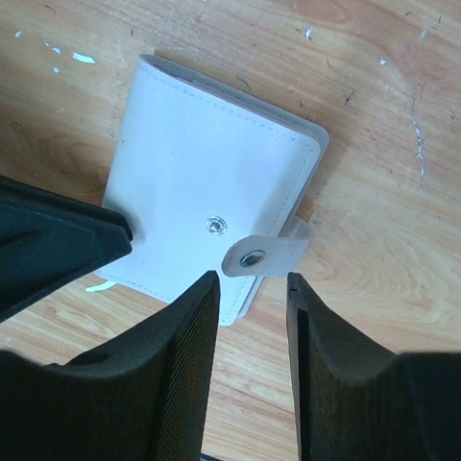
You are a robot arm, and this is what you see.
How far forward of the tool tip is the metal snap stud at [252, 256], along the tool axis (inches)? 0.4
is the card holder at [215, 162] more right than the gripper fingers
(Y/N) N
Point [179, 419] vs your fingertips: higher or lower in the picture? lower
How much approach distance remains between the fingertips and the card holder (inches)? 1.6
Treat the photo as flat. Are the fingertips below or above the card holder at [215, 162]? below
